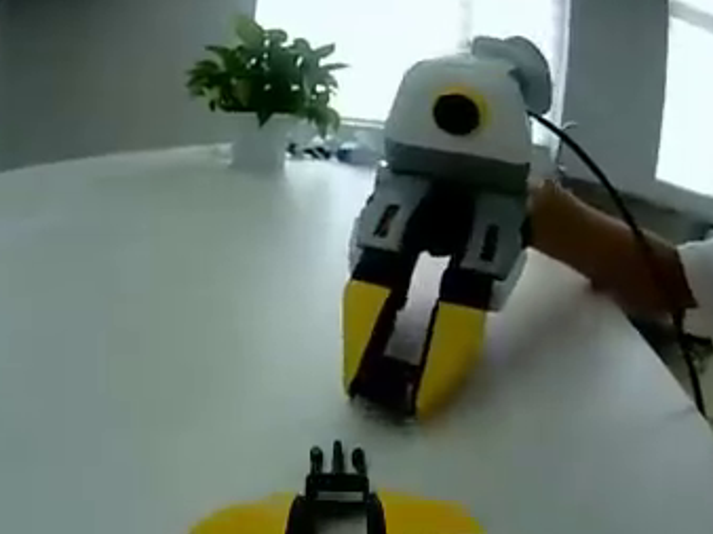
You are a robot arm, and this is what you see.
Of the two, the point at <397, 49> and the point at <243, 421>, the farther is the point at <397, 49>.
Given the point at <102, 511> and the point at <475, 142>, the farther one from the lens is the point at <475, 142>.
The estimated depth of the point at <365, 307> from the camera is 19 cm.
